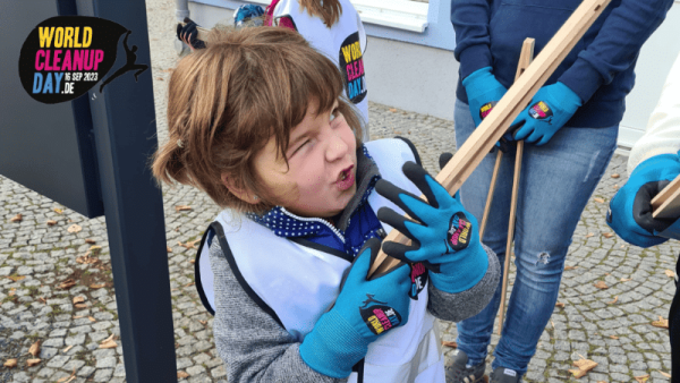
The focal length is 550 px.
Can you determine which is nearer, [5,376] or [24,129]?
[24,129]

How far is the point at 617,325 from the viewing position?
125 inches

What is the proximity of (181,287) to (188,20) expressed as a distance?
1614 millimetres

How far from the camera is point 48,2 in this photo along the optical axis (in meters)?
1.30

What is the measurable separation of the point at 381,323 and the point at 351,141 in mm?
393

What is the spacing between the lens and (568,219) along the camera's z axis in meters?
2.12

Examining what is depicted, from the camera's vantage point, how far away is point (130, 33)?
1.37 meters

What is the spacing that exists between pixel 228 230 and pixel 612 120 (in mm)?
1548

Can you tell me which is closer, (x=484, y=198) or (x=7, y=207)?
(x=484, y=198)

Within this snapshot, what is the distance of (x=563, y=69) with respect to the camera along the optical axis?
205 cm

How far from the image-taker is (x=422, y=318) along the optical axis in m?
1.30

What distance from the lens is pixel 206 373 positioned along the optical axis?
2.74 meters

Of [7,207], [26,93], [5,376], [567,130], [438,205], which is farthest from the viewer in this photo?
[7,207]

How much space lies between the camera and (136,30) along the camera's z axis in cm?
138

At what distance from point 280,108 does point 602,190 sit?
4527mm

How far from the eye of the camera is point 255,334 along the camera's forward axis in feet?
3.80

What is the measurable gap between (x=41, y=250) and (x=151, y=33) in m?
7.05

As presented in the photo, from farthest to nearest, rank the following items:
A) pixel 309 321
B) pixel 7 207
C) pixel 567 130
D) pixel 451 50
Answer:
pixel 451 50 → pixel 7 207 → pixel 567 130 → pixel 309 321

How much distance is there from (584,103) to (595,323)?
1.72 m

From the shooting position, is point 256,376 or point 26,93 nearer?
point 256,376

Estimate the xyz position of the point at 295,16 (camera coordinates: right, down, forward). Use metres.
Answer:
(-0.18, -0.70, 2.21)

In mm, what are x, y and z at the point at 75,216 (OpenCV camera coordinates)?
(-2055, 198, 4270)

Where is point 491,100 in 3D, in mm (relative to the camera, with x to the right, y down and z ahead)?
(566, -341, 2057)
